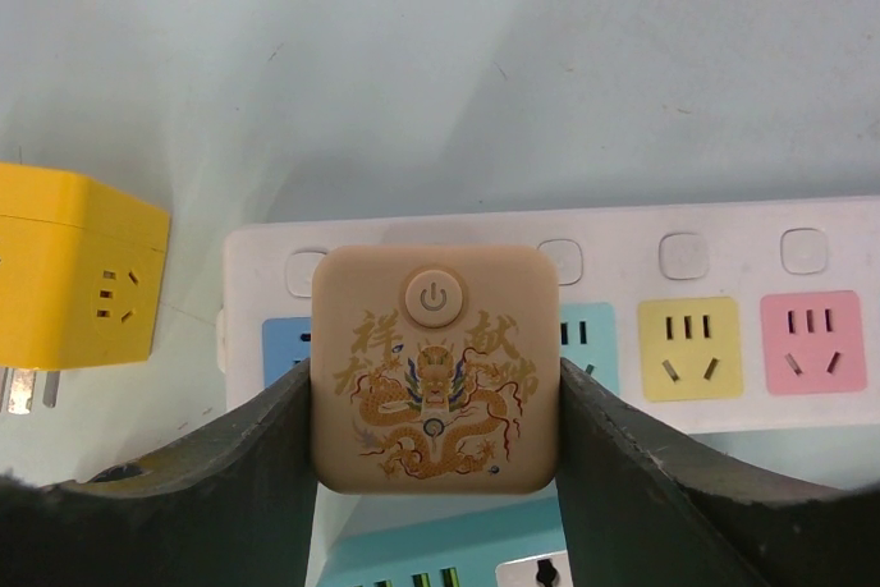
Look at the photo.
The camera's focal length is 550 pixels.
Query: If a cursor moved straight across the picture from right to left, would it pass the white power strip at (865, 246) before the yellow cube adapter?
Result: yes
Query: Sweeping the white power strip away from the yellow cube adapter means moving it which way in the image, left or right?
Result: right
Query: If a fog effect that thickens with distance were added to this image, which of the white power strip or the round power button at (435, 293) would look more washed out?
Result: the white power strip
